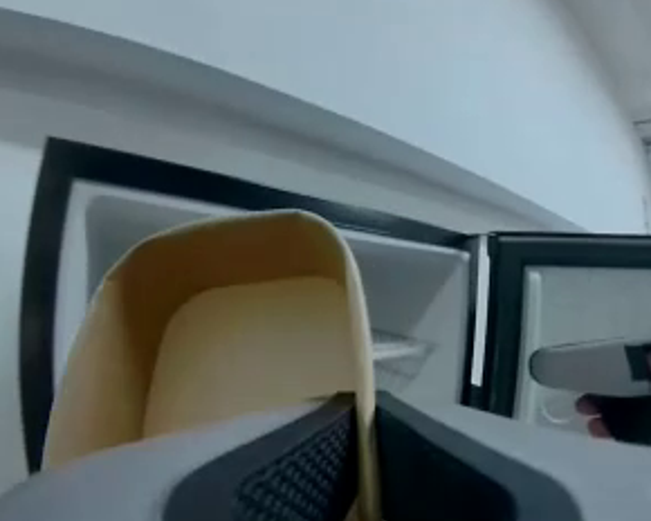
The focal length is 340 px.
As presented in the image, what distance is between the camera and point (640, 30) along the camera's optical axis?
1583mm

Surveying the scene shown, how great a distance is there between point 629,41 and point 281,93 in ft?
10.214

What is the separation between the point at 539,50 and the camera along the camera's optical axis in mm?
1188

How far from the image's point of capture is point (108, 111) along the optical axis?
526 mm

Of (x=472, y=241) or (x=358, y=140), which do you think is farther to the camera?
(x=358, y=140)

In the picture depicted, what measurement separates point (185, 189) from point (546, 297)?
35.1cm

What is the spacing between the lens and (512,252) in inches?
12.90

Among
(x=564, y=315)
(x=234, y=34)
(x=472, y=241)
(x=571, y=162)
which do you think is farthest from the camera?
(x=571, y=162)

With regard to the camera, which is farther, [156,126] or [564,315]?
[156,126]

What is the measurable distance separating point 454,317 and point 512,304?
7.3cm

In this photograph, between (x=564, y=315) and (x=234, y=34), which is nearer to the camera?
(x=564, y=315)

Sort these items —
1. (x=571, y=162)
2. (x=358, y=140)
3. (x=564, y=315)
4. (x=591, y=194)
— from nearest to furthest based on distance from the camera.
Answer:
(x=564, y=315) < (x=358, y=140) < (x=571, y=162) < (x=591, y=194)

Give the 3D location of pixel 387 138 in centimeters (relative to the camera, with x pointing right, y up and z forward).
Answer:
(13.0, 26.4, 68.9)

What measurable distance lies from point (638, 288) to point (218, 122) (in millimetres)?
721

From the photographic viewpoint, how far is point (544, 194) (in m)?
1.104

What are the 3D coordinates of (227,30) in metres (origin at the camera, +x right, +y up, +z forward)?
(-0.170, 0.372, 0.480)

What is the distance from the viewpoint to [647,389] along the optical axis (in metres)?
0.126

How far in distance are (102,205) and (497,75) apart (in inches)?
46.89

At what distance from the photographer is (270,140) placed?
0.694 m

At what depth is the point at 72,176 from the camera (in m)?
0.180

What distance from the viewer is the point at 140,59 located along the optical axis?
457 mm

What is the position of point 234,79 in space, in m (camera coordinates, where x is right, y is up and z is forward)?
(-0.156, 0.294, 0.509)

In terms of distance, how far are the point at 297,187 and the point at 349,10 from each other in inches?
16.03
